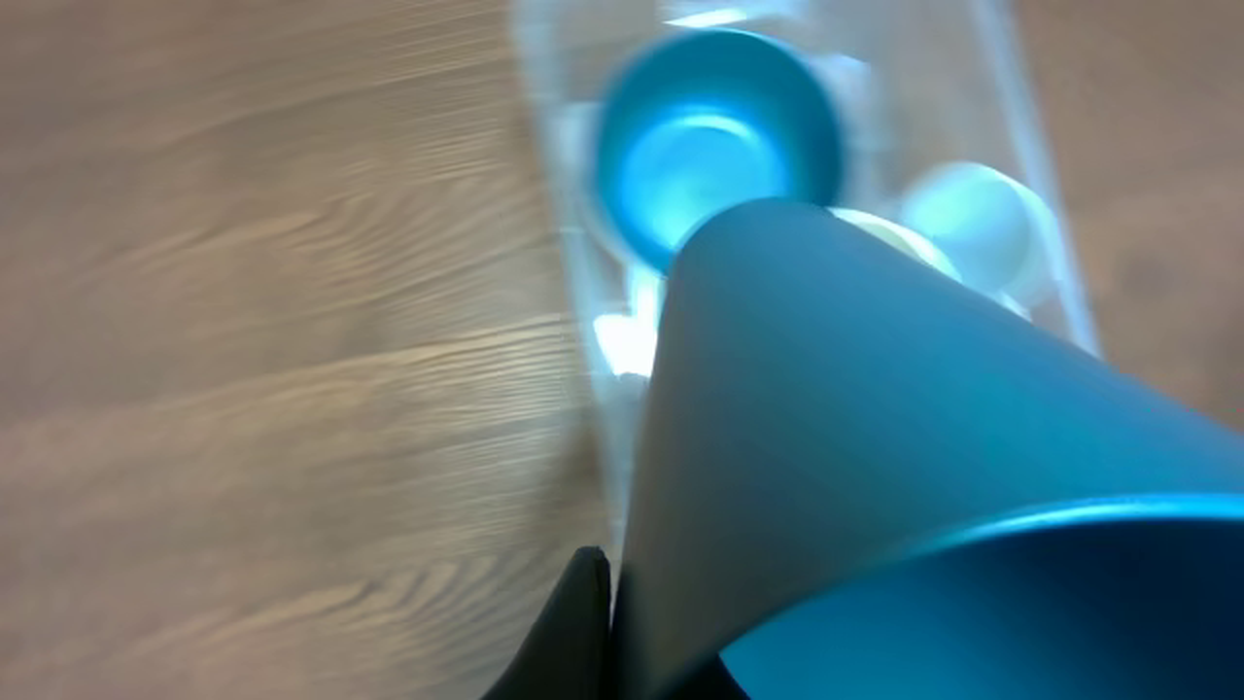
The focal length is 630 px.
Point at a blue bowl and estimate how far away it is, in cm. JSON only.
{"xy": [720, 137], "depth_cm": 46.2}
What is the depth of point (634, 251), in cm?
40.3
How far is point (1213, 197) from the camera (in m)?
0.498
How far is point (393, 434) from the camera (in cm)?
46.5
